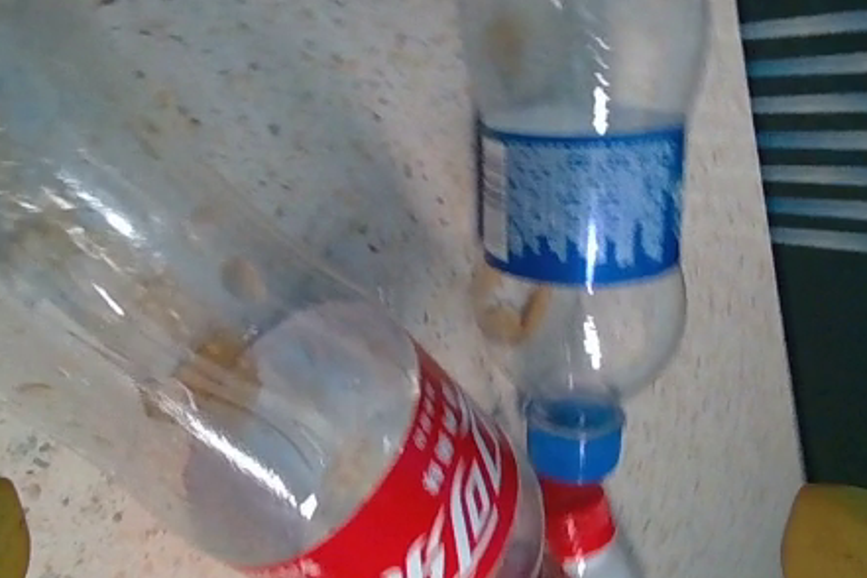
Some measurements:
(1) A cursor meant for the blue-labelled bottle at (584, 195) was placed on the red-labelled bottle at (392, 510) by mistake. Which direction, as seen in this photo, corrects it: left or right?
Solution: right
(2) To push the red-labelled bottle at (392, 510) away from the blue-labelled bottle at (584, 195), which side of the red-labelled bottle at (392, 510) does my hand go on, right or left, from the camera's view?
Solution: right
